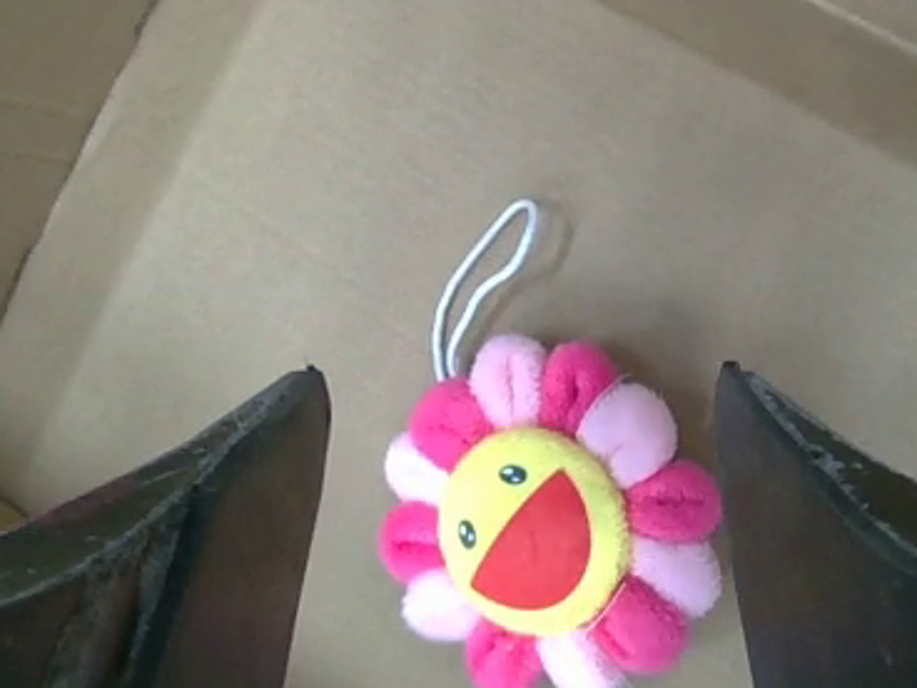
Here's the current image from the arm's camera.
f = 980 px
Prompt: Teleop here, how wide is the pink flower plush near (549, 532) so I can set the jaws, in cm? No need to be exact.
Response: Approx. 7 cm.

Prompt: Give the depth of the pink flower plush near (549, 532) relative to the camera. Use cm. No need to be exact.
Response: Approx. 19 cm.

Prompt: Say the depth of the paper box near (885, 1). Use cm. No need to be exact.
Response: Approx. 13 cm.

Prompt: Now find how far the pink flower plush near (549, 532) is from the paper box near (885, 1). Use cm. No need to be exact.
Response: Approx. 11 cm.

